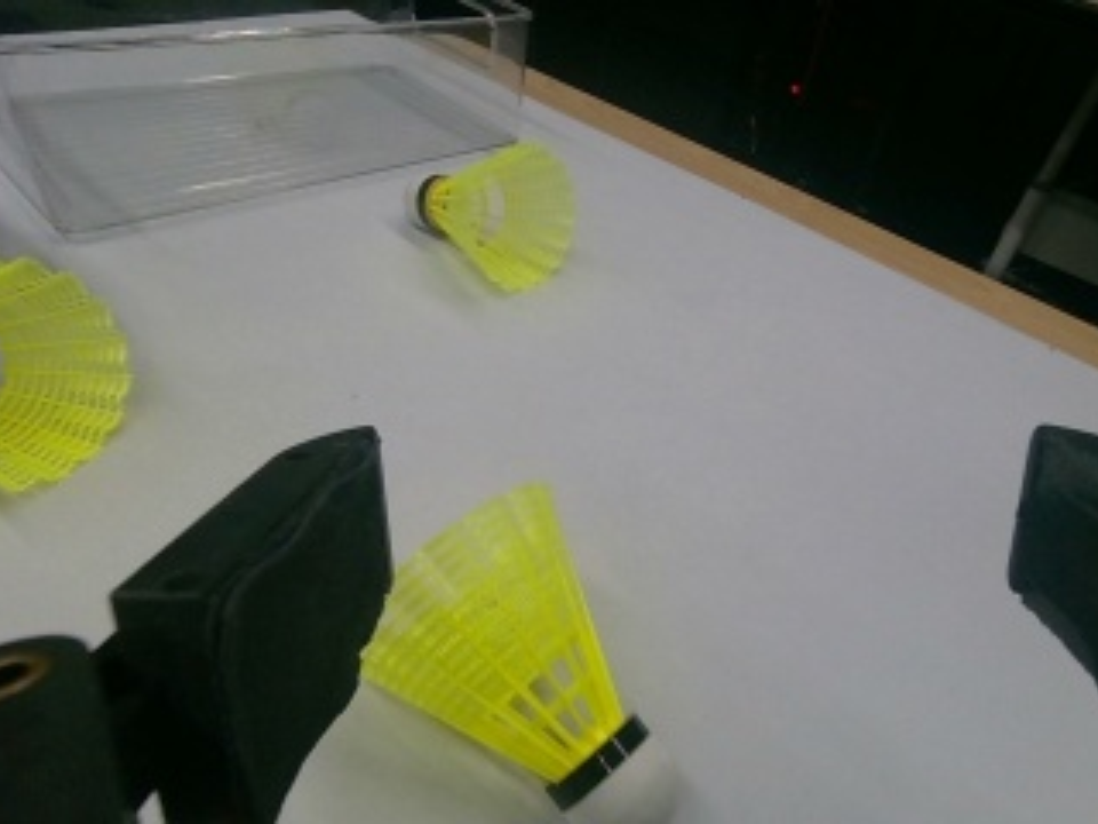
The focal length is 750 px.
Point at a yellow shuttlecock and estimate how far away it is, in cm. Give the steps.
Position in the image: (15, 341)
Opposite edges: (18, 262), (18, 489)
Span in pixels = 489 - 262 = 227 px
Physical span ≈ 6.5 cm
Depth = focal length * physical span / span in pixels = 750 * 6.5 / 227 = 21.5 cm
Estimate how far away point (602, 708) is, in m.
0.169
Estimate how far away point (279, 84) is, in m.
0.337
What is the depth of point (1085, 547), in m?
0.081
